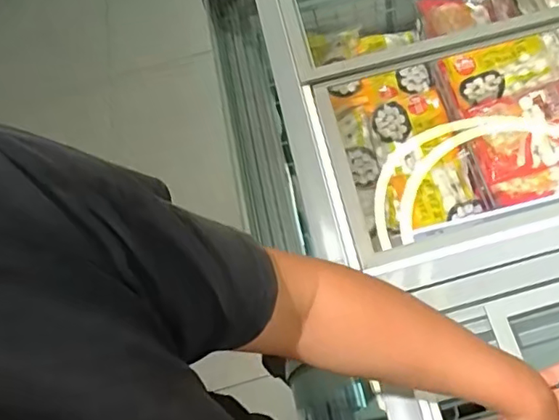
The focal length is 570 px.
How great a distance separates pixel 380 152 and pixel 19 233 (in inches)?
41.72

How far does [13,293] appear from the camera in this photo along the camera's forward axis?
22.6 centimetres

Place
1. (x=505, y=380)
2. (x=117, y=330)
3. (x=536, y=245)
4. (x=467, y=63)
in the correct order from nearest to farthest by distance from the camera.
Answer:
(x=117, y=330)
(x=505, y=380)
(x=536, y=245)
(x=467, y=63)

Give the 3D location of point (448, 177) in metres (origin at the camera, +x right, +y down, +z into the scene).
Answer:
(0.339, -0.065, 1.103)

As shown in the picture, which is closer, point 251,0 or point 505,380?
point 505,380

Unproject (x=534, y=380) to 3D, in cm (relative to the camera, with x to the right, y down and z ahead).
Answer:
(22.6, 15.0, 48.6)

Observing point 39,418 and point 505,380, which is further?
point 505,380

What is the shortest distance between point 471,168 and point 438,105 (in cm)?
18.8

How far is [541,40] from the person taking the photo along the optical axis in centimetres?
114.0

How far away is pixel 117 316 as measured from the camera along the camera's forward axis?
0.882ft

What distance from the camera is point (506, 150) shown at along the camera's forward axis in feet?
3.500

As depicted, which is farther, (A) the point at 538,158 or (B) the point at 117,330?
(A) the point at 538,158

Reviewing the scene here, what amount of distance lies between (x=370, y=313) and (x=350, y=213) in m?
0.551

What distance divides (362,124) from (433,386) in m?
0.845

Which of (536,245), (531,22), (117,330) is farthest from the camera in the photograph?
(531,22)

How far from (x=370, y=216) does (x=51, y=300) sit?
899mm

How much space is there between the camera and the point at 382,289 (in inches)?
18.00

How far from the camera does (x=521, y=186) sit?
3.394 ft

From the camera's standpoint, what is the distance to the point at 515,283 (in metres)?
0.634

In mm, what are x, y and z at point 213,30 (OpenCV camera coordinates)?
(-142, -401, 1271)

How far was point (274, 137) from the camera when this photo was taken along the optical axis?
4.961 ft

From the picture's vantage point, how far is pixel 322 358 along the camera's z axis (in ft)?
1.473

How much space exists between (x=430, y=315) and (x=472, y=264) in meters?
0.218
